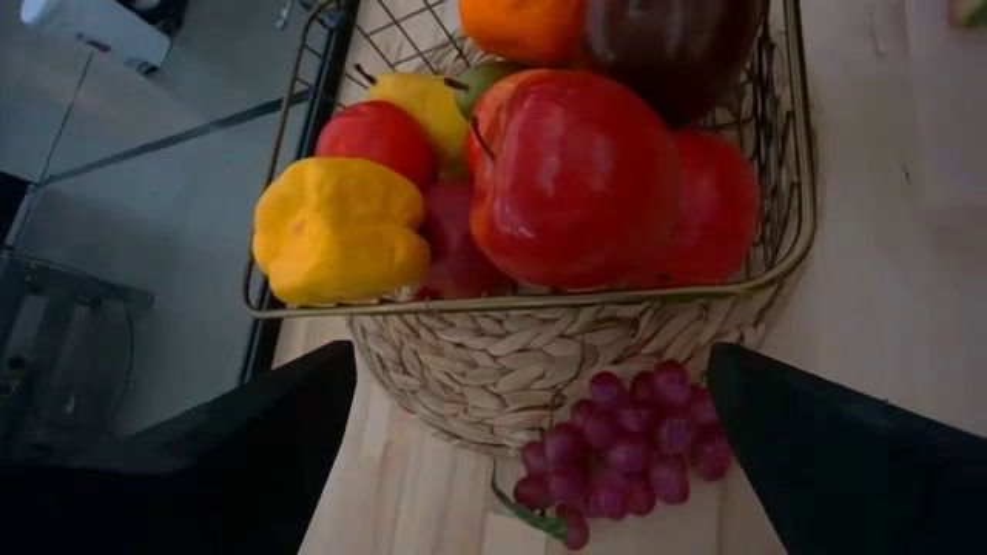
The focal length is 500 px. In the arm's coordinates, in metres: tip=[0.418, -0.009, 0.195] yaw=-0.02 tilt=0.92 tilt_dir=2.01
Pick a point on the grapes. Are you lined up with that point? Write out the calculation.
Grapes: at (625, 455)
Where the gripper would land if lowered straight down: (685, 446)
Gap right in the image ≈ -0.027 m
Gap up in the image ≈ -0.003 m
Image right, in the arm's axes = (cos(yaw), sin(yaw)) = (cos(-0.02), sin(-0.02)) = (1.000, -0.020)
Image up, in the arm's axes = (-sin(yaw), cos(yaw)) = (0.020, 1.000)
Move = gap right · image right + gap up · image up = -0.027 · (1.000, -0.020) + (-0.003) · (0.020, 1.000) = (-0.027, -0.002) m
Target = tip + move = (0.418, -0.009) + (-0.027, -0.002) = (0.391, -0.011) m
Length of the move = √((-0.027)² + (-0.002)²) = 0.027 m
Lined up (within 0.02 m)? 0.027 ≥ 0.02, so no
